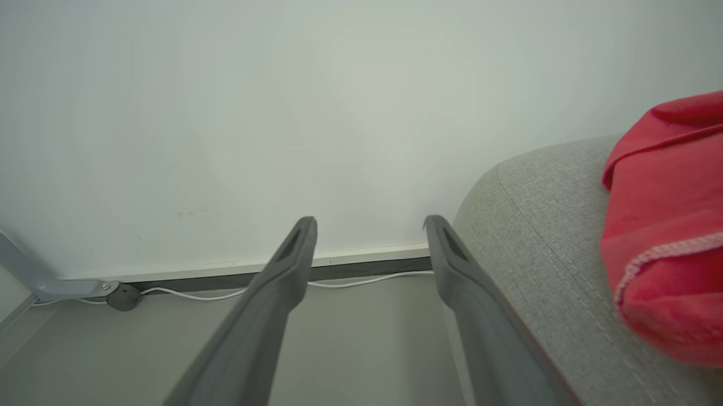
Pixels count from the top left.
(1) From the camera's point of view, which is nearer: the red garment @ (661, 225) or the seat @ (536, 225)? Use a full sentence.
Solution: Of the red garment @ (661, 225) and the seat @ (536, 225), the camera is closer to the red garment.
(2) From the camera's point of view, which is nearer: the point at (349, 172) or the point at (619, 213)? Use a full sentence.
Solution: Of the point at (349, 172) and the point at (619, 213), the camera is closer to the point at (619, 213).
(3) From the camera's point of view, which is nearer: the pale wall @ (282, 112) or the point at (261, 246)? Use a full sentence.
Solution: Of the pale wall @ (282, 112) and the point at (261, 246), the camera is closer to the pale wall @ (282, 112).
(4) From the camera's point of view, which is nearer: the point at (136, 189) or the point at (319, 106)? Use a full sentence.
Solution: Of the point at (136, 189) and the point at (319, 106), the camera is closer to the point at (319, 106).
